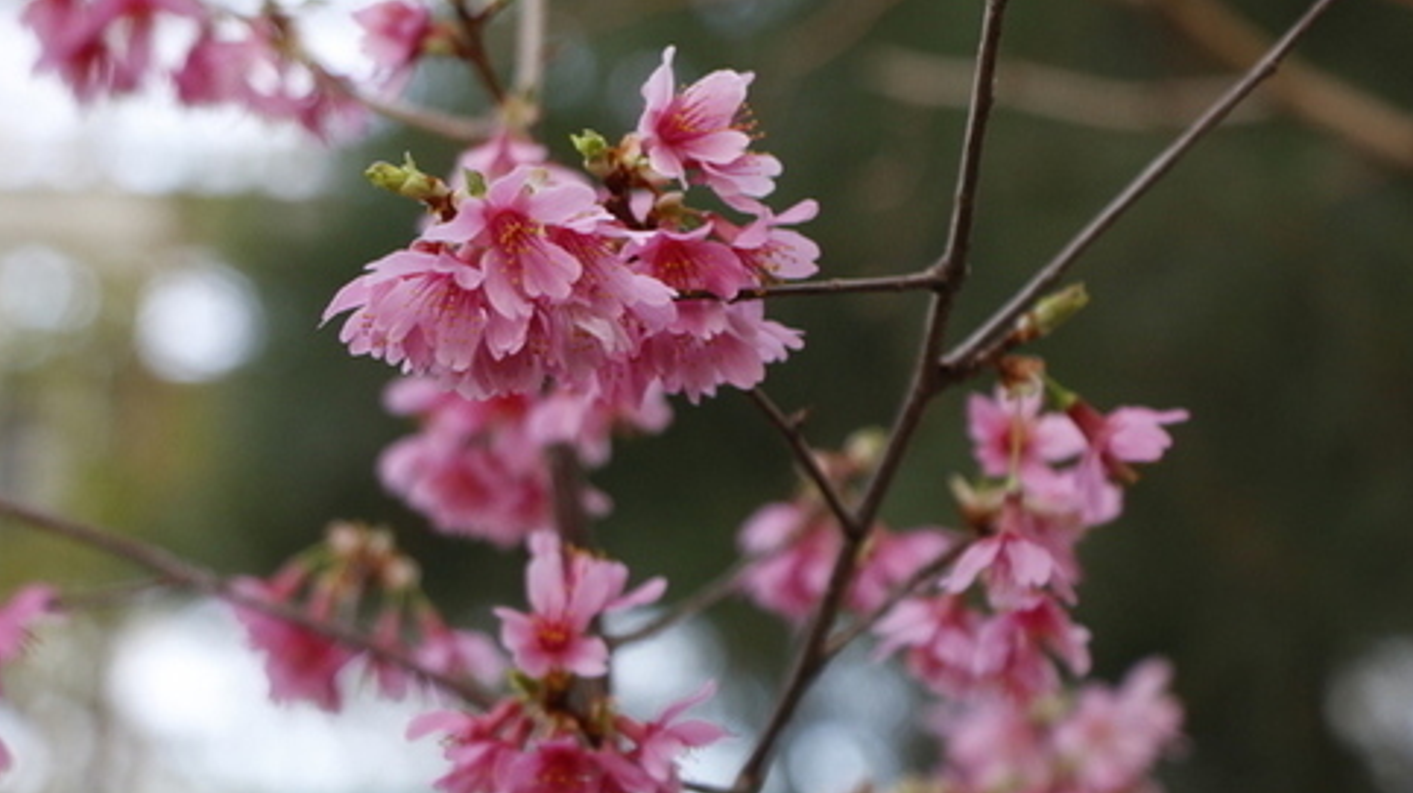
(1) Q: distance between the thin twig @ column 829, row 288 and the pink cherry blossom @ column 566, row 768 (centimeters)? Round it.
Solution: 10
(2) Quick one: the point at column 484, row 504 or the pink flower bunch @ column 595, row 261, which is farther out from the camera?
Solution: point at column 484, row 504
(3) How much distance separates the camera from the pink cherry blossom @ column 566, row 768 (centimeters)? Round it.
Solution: 47
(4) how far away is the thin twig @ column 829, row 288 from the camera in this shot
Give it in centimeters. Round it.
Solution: 44
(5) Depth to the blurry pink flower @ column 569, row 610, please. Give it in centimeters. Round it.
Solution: 48
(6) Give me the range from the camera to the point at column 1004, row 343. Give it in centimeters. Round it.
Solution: 49
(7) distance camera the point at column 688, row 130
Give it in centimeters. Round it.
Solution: 44
